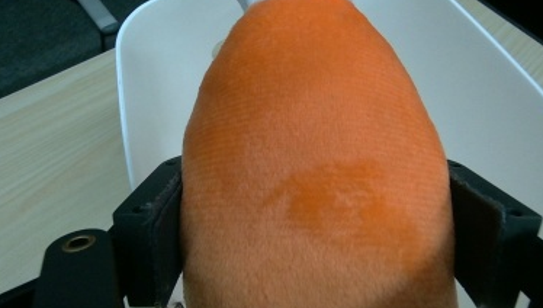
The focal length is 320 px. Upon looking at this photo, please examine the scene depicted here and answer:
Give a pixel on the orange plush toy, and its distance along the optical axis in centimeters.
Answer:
(314,160), 6.0 centimeters

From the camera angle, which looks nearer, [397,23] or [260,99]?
[260,99]

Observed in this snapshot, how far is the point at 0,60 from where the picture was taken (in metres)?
1.16

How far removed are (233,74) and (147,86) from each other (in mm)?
127

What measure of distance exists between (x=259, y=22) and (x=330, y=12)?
0.058 feet

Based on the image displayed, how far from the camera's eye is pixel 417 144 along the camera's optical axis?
0.216ft

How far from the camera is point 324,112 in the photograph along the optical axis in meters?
0.06

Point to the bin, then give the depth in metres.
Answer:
(508, 125), 0.177 metres

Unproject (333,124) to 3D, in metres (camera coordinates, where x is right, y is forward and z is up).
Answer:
(0.012, 0.061, 0.006)

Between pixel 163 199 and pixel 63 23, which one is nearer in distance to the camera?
pixel 163 199

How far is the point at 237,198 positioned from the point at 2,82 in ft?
4.73

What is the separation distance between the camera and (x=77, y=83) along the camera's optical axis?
1.022 feet

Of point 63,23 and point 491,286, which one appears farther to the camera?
point 63,23

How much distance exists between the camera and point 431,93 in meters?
0.22

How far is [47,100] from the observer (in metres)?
0.30

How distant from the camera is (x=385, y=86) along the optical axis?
68 mm

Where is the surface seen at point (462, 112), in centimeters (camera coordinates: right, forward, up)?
(12.6, 20.3, 2.7)

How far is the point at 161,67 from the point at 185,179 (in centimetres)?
14.1

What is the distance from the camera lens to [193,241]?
0.220 ft
